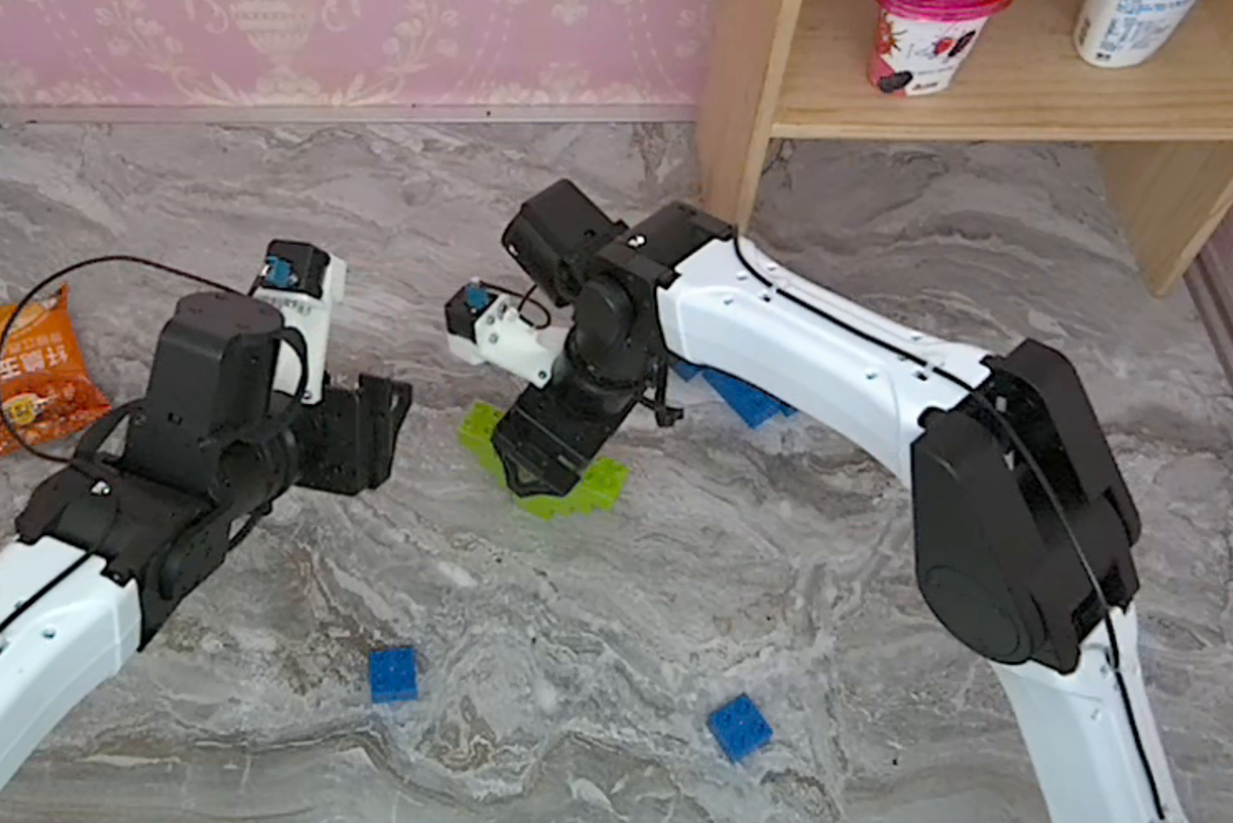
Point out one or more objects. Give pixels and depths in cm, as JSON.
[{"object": "blue 2x2 lego", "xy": [740, 729], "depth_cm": 83.9}, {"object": "blue 2x2 lego", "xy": [394, 672], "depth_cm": 86.8}]
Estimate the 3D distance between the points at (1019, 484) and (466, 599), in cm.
44.9
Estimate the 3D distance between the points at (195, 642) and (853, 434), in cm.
52.6
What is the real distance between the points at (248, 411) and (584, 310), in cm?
20.8
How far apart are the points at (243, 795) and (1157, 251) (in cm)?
87.0
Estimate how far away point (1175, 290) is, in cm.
108.6
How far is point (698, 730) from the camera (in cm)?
85.7
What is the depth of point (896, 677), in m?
0.880
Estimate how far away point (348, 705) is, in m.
0.870
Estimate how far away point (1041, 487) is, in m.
0.590
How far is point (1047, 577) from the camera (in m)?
0.560
